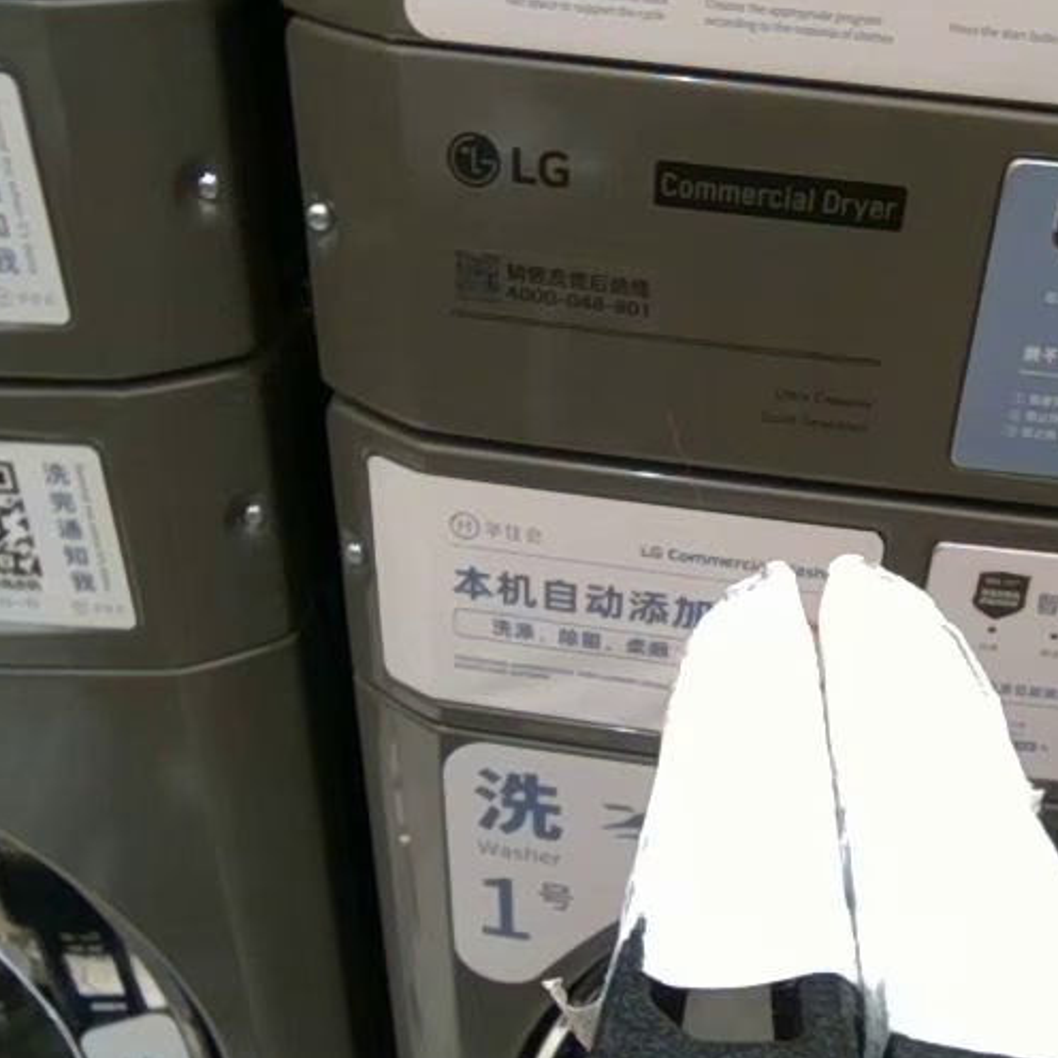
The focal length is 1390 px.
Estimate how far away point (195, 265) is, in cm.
49.7
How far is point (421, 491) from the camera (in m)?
0.507
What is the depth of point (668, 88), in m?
0.406
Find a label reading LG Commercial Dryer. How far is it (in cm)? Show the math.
Position in the image: (781, 193)
Edges: (654, 182), (904, 210)
Span in pixels = √((904 − 654)² + (210 − 182)²) = 252 px
Real span ≈ 7.7 cm
Depth = focal length × real span / span in pixels = 1390 × 7.7 / 252 = 42.5 cm
